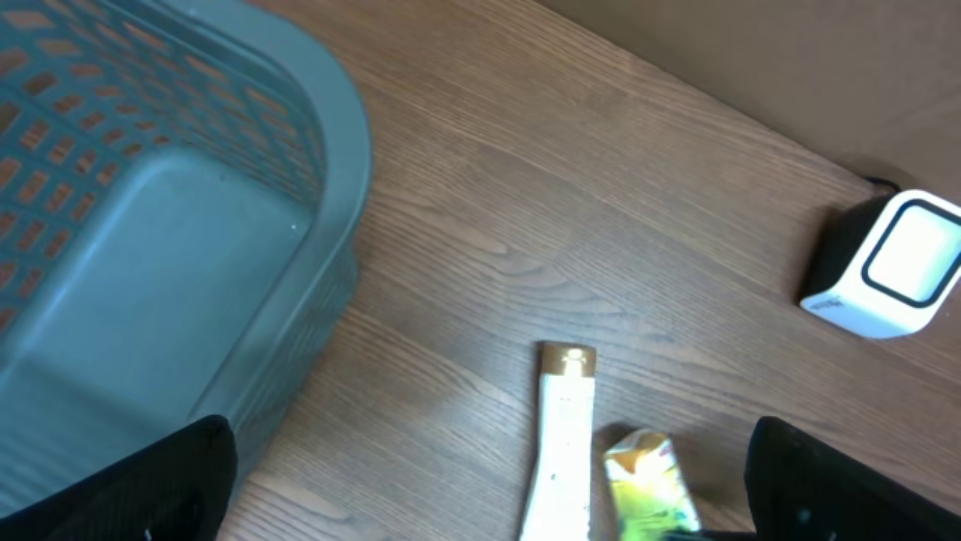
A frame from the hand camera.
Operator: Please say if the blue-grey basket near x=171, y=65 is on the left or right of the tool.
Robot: The answer is left.
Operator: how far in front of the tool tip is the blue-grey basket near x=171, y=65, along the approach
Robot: Still 22 cm.
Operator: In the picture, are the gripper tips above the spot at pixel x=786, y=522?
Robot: Yes.
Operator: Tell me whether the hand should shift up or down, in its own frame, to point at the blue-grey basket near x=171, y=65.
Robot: You'd move up.
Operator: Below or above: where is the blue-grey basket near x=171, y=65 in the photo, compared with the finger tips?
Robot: In the photo, the blue-grey basket near x=171, y=65 is above the finger tips.
